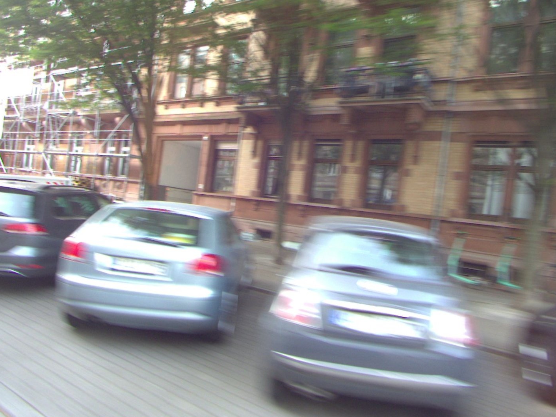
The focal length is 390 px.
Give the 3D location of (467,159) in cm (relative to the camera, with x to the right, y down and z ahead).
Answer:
(524, -129, 1060)

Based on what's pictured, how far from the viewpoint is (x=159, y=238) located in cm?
401

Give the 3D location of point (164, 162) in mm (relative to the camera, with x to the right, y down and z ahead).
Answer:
(-5269, -2058, 18335)

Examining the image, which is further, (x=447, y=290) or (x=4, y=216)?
(x=4, y=216)

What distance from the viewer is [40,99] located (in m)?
21.7

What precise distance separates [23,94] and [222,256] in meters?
24.8

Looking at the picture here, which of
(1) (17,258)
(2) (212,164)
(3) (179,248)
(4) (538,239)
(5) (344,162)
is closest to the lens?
(3) (179,248)

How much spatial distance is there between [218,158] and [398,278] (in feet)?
45.3

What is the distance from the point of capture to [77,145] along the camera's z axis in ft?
73.3

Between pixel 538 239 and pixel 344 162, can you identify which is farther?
pixel 344 162

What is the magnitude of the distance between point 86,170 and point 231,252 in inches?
749

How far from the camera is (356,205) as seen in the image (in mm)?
12071

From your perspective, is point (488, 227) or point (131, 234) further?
point (488, 227)

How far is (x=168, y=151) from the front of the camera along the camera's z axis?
60.4 feet

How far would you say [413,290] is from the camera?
2.85 meters

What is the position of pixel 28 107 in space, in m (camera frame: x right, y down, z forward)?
(-14.12, -5.51, 22.73)

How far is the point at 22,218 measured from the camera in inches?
201

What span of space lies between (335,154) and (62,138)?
16048mm

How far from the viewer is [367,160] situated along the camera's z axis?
1214 cm

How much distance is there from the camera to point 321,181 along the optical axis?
14839 millimetres

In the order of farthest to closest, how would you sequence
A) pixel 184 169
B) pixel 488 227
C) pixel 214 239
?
pixel 184 169, pixel 488 227, pixel 214 239

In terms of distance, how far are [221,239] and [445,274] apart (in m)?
2.37

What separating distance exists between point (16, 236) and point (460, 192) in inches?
395
